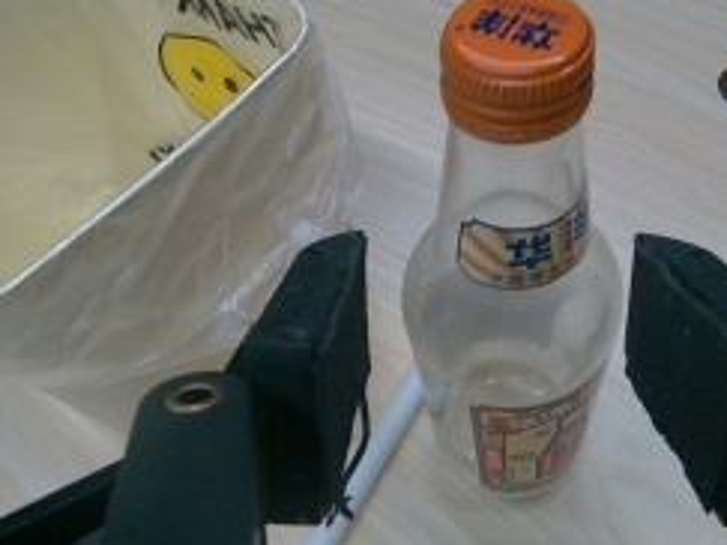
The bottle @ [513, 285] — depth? Around 145 millimeters
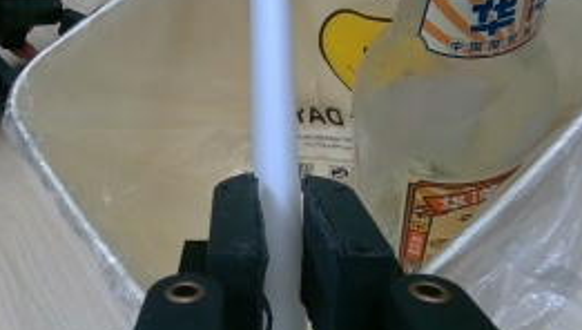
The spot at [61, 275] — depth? Around 285 millimeters
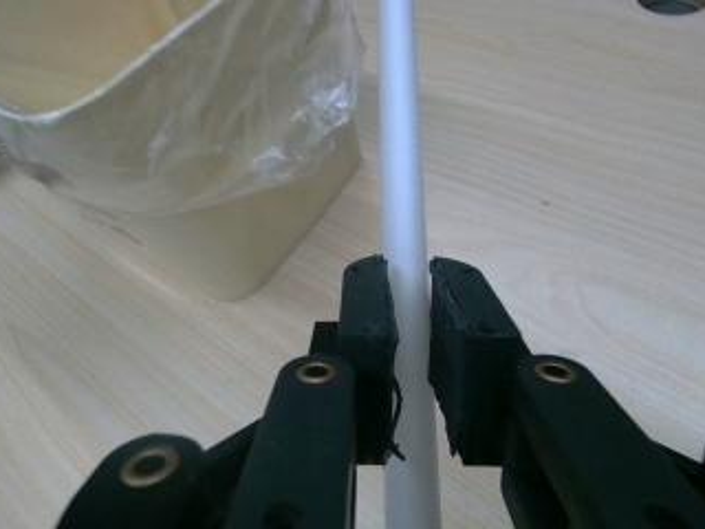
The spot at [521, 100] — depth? Around 315 millimeters
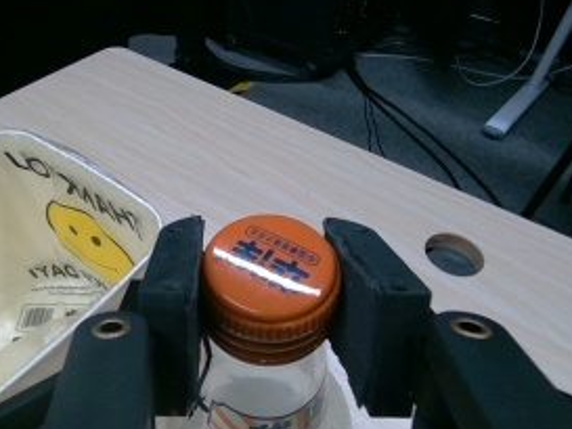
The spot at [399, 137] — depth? Around 1619 millimeters
